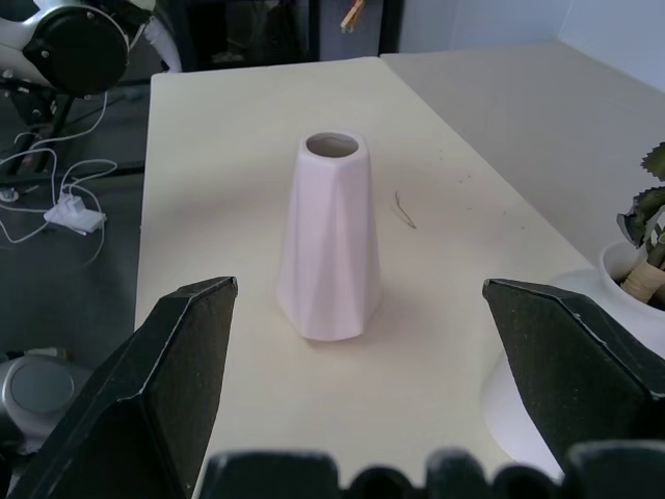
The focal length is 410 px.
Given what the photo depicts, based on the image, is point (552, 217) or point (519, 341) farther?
point (552, 217)

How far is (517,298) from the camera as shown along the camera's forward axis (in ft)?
0.289

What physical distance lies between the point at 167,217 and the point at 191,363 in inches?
14.45

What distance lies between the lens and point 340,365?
0.297 m

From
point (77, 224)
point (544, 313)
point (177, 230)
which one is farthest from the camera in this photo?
point (77, 224)

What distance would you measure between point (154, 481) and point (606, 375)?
0.073 m

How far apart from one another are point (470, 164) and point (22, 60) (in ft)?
1.478

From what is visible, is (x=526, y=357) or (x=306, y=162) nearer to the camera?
(x=526, y=357)

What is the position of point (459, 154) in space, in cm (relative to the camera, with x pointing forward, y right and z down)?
(52.7, 17.2, -12.1)

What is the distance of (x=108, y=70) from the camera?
28.1cm

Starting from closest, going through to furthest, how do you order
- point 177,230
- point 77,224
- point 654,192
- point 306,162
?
point 654,192
point 306,162
point 177,230
point 77,224

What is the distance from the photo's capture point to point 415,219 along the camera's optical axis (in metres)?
0.426

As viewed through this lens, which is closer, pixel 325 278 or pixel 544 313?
pixel 544 313

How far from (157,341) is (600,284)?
0.194m

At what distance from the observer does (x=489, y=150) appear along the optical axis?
0.539 metres

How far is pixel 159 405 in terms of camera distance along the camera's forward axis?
60mm

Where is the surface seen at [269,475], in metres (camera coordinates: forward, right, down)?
(0.047, -0.007, 0.026)

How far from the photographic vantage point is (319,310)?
0.285 meters

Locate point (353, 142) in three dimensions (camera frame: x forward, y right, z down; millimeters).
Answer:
(244, 16, -63)

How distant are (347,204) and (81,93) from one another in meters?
0.203

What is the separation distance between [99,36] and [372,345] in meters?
0.287

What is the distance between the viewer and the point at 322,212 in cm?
24.0

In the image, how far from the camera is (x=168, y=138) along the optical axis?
0.522m
